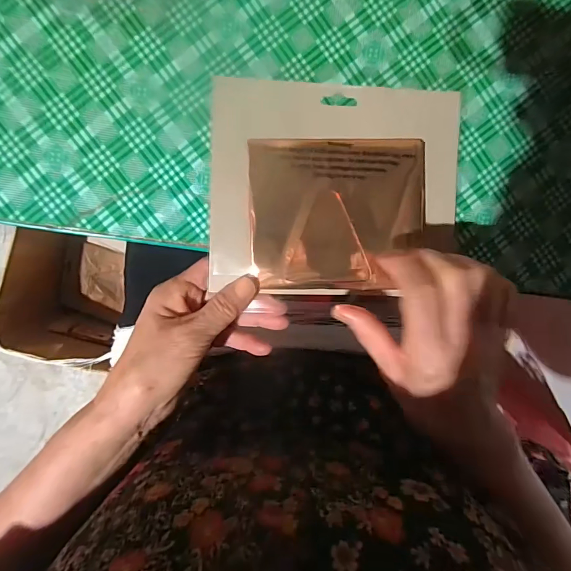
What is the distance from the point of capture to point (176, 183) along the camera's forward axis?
0.30 meters

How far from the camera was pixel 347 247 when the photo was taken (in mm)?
298

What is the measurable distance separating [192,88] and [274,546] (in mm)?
294

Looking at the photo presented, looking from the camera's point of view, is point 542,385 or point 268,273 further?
point 542,385

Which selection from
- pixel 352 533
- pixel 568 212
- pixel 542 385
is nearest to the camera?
pixel 352 533

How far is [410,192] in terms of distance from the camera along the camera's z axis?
292 millimetres

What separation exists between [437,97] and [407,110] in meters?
0.03

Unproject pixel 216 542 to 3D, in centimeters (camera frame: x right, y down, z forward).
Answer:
(-3.1, 11.7, 19.3)

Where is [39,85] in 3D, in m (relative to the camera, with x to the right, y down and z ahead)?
(-0.180, -0.148, 0.279)

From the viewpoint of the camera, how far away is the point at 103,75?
0.28m

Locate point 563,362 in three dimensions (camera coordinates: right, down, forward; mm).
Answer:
(509, 137, 709)

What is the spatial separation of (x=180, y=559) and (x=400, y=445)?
151mm

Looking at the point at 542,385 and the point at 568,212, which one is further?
the point at 542,385

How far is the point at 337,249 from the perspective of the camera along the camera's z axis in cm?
29.9

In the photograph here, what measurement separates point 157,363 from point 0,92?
0.23m

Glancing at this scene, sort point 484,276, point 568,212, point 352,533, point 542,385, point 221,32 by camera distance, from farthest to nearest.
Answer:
point 542,385 → point 568,212 → point 221,32 → point 484,276 → point 352,533

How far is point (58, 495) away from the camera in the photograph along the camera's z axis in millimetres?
285

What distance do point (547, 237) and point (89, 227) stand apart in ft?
1.21

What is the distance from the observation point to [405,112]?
0.29 metres

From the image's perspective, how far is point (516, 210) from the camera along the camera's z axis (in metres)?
0.31

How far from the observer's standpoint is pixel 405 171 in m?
0.29

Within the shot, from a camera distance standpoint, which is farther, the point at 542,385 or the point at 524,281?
the point at 542,385

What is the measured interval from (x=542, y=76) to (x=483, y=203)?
0.364ft
